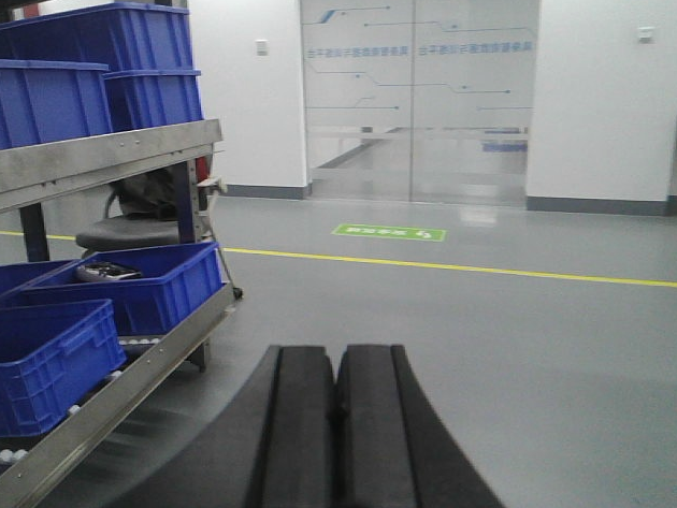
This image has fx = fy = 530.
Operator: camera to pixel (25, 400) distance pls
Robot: 1.004m
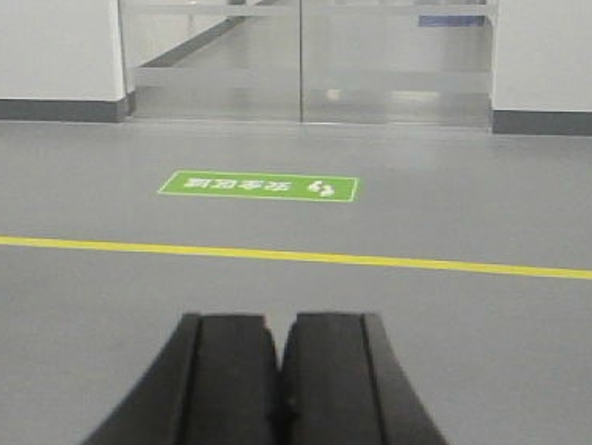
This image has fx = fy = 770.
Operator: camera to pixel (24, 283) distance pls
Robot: 2.182m
